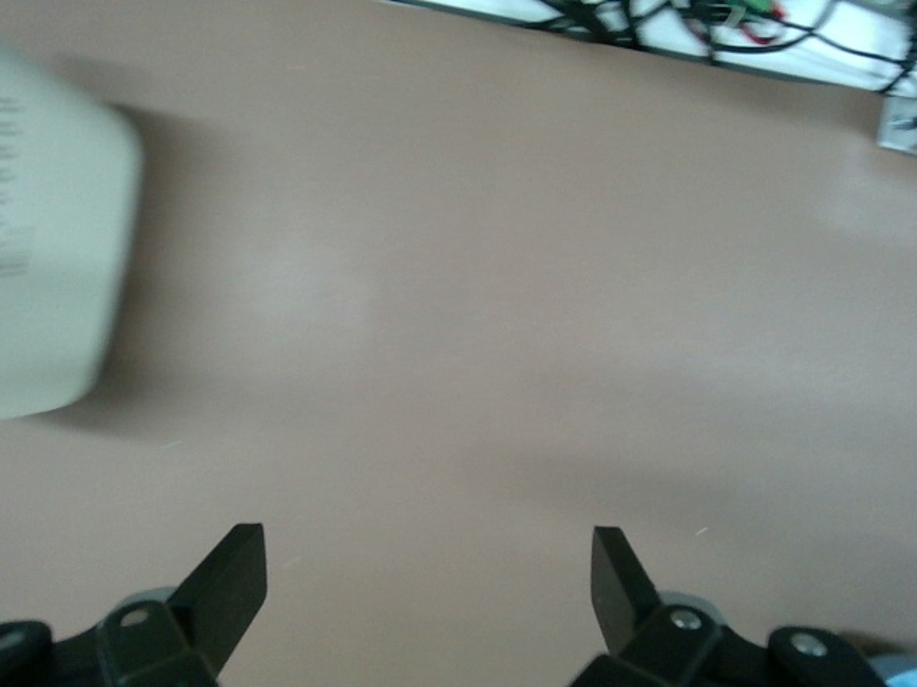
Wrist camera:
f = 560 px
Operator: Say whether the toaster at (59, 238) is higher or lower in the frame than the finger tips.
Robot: higher
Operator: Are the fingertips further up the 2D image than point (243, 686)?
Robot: yes
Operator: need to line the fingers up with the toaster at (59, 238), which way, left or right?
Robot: left
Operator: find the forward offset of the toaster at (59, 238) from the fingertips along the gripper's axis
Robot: 219 millimeters
